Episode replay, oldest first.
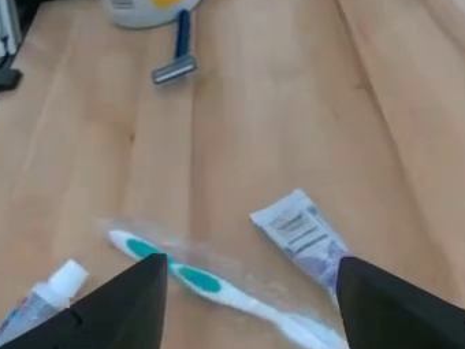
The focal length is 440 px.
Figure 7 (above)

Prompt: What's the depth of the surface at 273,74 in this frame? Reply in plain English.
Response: Roughly 36.9cm from the viewpoint.

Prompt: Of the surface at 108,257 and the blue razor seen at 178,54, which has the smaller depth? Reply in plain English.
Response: The surface at 108,257 is nearer.

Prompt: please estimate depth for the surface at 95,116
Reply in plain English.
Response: It's roughly 37.3cm from the lens.

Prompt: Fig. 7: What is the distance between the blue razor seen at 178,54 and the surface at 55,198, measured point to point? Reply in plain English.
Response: That's roughly 16.7cm.

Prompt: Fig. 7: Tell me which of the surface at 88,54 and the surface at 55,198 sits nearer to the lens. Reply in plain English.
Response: Looks like the surface at 55,198.

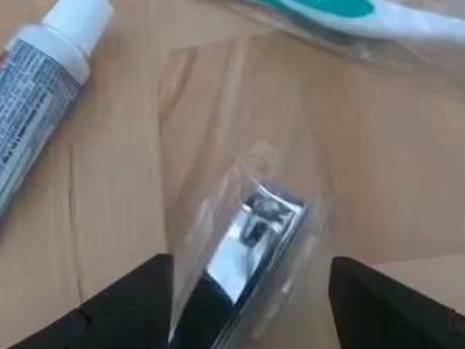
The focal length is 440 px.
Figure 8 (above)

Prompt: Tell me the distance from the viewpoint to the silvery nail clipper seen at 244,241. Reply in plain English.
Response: Its depth is about 11.6cm.

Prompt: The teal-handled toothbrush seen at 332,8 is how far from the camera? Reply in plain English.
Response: Estimated at 13.5cm.

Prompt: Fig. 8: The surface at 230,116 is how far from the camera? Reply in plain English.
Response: Its depth is about 13.9cm.

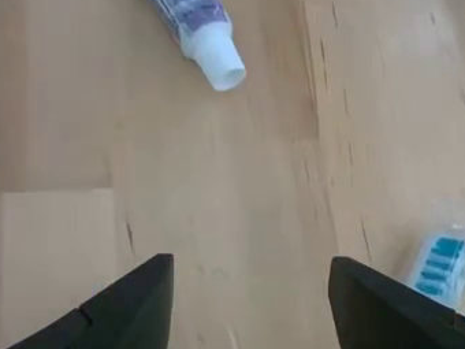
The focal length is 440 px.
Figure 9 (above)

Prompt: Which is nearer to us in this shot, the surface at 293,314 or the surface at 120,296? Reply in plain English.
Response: Closer: the surface at 120,296

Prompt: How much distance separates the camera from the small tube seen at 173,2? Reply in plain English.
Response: It's roughly 18.4cm from the lens.

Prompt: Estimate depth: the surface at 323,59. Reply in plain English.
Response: Its depth is about 21.7cm.

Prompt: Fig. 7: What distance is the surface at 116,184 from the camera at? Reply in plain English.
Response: It's 31.5cm away.

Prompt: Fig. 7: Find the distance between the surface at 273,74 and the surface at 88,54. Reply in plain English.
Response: Just about 19.6cm.

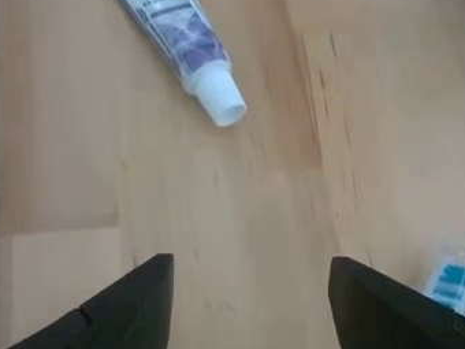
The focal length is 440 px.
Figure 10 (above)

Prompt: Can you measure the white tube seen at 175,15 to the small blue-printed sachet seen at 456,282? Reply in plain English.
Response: I get 16.3cm.

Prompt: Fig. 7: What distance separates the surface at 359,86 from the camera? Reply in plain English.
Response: Somewhere near 34.0cm.

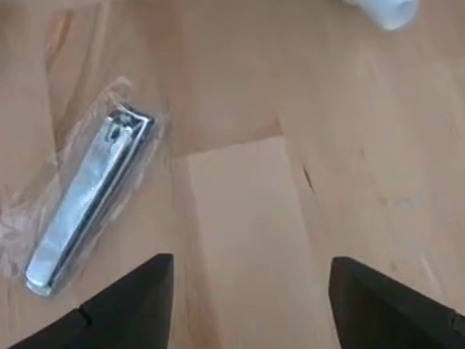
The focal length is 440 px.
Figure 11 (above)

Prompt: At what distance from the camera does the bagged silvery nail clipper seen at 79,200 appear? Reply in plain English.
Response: 16.8cm from the camera.

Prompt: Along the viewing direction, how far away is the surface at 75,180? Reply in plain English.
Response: About 17.0cm from the camera.

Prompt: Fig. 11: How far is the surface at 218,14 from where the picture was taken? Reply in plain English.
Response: Somewhere near 19.8cm.

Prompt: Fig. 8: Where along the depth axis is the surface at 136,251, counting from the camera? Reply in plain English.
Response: Depth: 12.8cm.

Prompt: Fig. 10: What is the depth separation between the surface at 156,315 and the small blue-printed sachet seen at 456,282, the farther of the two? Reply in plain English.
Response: Approximately 9.6cm.

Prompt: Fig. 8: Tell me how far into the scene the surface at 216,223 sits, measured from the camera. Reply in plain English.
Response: It's 12.7cm away.

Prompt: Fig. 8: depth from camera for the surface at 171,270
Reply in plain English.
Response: Maybe 10.1cm.

